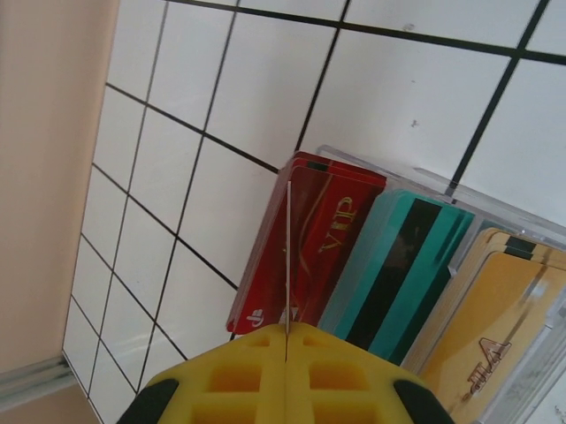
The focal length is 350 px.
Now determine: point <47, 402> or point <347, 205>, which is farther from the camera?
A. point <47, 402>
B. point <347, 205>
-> A
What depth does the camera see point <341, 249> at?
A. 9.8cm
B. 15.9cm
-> B
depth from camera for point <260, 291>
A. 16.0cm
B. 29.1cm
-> A
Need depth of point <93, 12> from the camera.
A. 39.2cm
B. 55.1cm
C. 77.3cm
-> A
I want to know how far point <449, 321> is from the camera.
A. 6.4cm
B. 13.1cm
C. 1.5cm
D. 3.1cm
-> B
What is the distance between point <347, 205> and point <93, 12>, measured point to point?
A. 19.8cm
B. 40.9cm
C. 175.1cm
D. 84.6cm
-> B
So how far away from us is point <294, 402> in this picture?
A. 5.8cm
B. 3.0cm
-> A
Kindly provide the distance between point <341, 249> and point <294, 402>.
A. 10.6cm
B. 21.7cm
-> A
